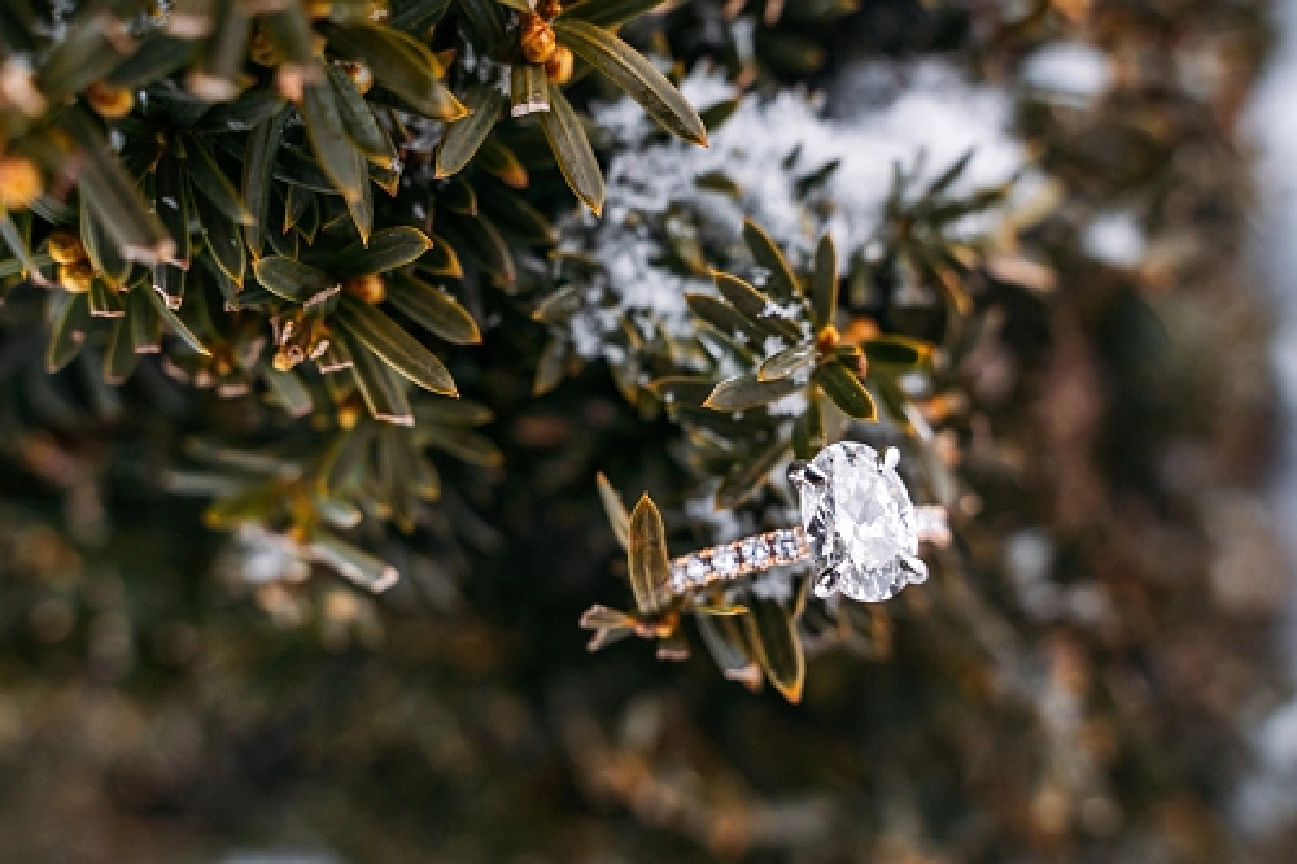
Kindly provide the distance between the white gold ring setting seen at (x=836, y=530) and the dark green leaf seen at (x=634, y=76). around 3.1 cm
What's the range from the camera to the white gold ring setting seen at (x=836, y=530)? around 8.6 cm
